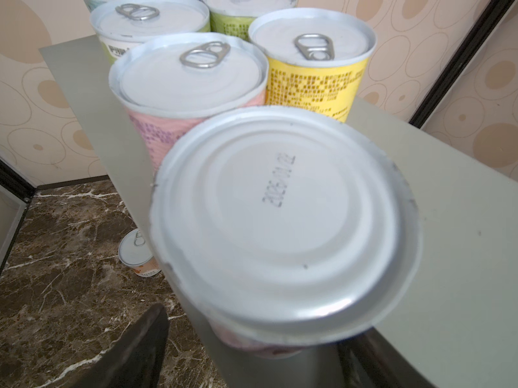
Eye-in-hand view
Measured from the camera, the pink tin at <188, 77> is 102 mm away.
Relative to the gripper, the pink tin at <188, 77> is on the left.
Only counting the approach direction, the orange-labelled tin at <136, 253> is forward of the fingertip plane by 268 mm.
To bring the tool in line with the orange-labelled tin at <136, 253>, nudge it left.
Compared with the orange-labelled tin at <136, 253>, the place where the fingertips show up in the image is lower.
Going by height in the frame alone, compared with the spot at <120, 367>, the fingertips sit higher.
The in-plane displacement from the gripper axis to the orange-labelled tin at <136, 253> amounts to 215 mm left and 194 mm down.
